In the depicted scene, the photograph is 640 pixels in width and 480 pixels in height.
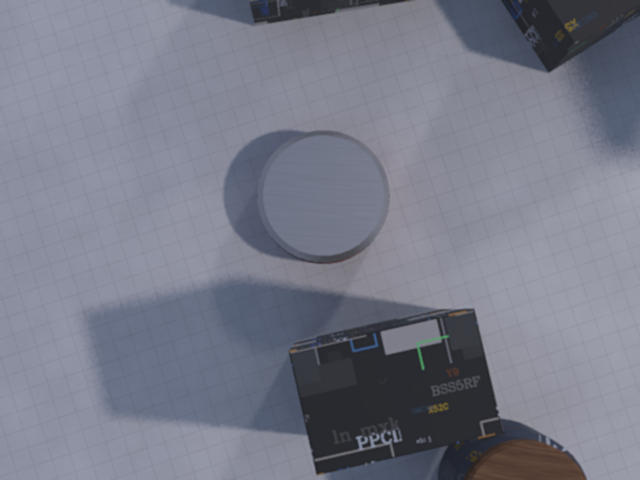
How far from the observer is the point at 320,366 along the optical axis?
550mm

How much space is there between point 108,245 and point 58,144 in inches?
2.99

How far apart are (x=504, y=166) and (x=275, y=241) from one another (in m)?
0.16

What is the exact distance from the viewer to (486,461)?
61.4cm

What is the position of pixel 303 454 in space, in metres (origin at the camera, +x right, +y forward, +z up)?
(-0.011, 0.715, -0.141)

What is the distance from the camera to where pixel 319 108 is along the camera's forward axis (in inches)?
28.72

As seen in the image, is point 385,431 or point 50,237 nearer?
point 385,431

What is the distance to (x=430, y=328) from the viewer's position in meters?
0.55

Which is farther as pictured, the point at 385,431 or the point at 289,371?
the point at 289,371

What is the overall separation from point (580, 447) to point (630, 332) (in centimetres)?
8.3

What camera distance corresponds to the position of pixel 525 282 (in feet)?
2.37

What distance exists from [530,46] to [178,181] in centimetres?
25.4

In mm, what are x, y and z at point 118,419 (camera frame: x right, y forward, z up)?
(-133, 716, -118)

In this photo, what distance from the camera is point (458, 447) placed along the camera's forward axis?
2.217 feet

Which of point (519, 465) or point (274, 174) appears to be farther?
point (274, 174)

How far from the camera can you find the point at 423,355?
1.805ft

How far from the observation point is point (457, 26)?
0.73m

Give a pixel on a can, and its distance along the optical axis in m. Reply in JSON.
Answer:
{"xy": [323, 197], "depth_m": 0.691}
